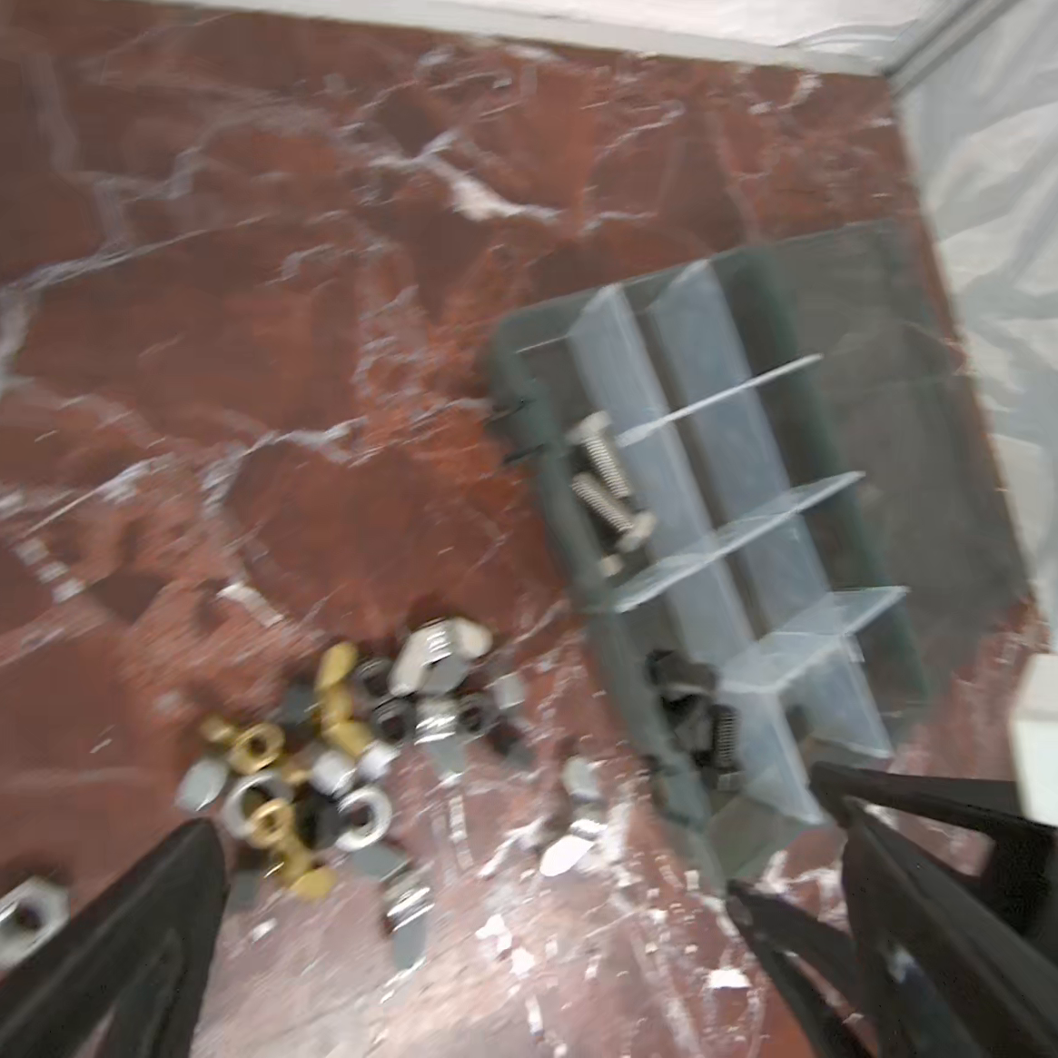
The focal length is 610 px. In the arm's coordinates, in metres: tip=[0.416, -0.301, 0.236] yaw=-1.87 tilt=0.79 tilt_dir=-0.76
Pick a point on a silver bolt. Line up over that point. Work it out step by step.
Silver bolt: pixel (588, 435)
Spot straight below the gripper: (352, 724)
Offset right in the picture ≈ 0.117 m
Offset up in the picture ≈ 0.143 m
Picture right, in the arm's axes = (cos(yaw), sin(yaw)) = (cos(-1.87), sin(-1.87)) = (-0.295, -0.956)
Picture up, in the arm's axes = (-sin(yaw), cos(yaw)) = (0.956, -0.295)
Move = offset right × picture right + offset up × picture up = 0.117 × (-0.295, -0.956) + 0.143 × (0.956, -0.295) = (0.102, -0.154) m
New position = tip + move = (0.416, -0.301) + (0.102, -0.154) = (0.518, -0.455) m
Distance to move = √(0.102² + (-0.154)²) = 0.185 m
Lined up before the move (within 0.02 m)? 0.185 ≥ 0.02, so no
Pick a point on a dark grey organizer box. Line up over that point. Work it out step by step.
Dark grey organizer box: pixel (673, 348)
Spot straight below the gripper: (352, 724)
Offset right in the picture ≈ 0.183 m
Offset up in the picture ≈ 0.209 m
Picture right, in the arm's axes = (cos(yaw), sin(yaw)) = (cos(-1.87), sin(-1.87)) = (-0.295, -0.956)
Picture up, in the arm's axes = (-sin(yaw), cos(yaw)) = (0.956, -0.295)
Move = offset right × picture right + offset up × picture up = 0.183 × (-0.295, -0.956) + 0.209 × (0.956, -0.295) = (0.146, -0.237) m
New position = tip + move = (0.416, -0.301) + (0.146, -0.237) = (0.562, -0.538) m
Distance to move = √(0.146² + (-0.237)²) = 0.278 m
Lined up before the move (within 0.02 m)? 0.278 ≥ 0.02, so no
